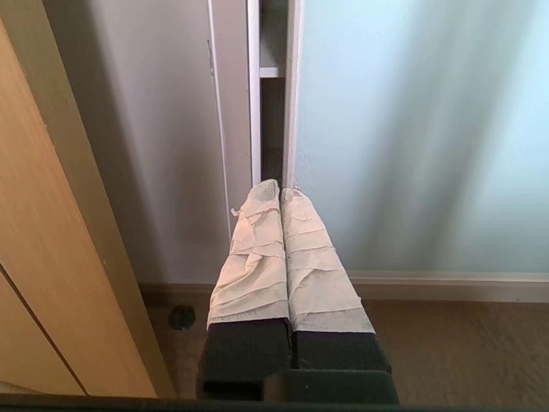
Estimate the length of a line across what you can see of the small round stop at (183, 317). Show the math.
True size: about 6.7 cm
Edges: (167, 317), (195, 317)
Size in pixels = 195 - 167 = 28 px
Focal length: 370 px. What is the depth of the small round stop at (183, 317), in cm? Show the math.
Depth = focal length * true size / size in pixels = 370 * 6.7 / 28 = 88.5 cm
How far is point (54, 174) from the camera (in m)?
0.313
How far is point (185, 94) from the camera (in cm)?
57.7
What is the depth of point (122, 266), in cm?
43.2
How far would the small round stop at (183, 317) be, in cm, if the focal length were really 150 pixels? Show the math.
Depth = focal length * true size / size in pixels = 150 * 6.7 / 28 = 35.9 cm
